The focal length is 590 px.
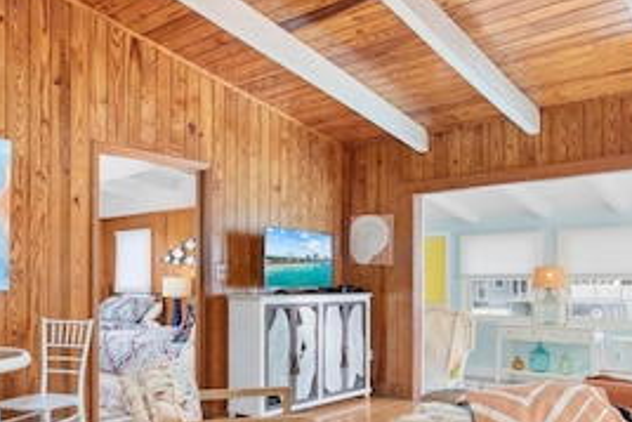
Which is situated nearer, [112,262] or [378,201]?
[378,201]

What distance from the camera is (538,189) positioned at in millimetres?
6818

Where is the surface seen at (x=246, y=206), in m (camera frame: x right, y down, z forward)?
(-0.61, 0.00, 5.28)

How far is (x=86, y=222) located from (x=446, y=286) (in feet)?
17.4

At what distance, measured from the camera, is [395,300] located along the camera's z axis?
19.2ft

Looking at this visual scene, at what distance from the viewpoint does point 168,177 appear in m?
7.45

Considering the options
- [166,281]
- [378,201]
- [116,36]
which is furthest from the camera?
[166,281]

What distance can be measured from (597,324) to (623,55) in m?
3.72

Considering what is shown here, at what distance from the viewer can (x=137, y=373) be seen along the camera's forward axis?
2460mm

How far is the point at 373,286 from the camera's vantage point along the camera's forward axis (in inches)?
237

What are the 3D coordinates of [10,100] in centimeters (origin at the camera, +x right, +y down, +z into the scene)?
(-193, -66, 390)

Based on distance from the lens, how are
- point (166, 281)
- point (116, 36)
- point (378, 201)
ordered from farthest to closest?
point (166, 281) > point (378, 201) > point (116, 36)

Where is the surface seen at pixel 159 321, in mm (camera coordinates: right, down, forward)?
(-1950, 1429, 7285)

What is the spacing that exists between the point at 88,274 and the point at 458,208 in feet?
16.3

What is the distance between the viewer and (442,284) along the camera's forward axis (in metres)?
8.20

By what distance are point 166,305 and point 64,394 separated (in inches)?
145

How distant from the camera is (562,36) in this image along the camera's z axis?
4.11m

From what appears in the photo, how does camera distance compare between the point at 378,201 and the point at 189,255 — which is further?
the point at 189,255

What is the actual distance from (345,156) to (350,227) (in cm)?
75

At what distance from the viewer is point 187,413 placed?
8.30ft

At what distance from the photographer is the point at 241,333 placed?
188 inches

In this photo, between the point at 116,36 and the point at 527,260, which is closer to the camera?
the point at 116,36

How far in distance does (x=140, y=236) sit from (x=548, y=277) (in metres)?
5.30
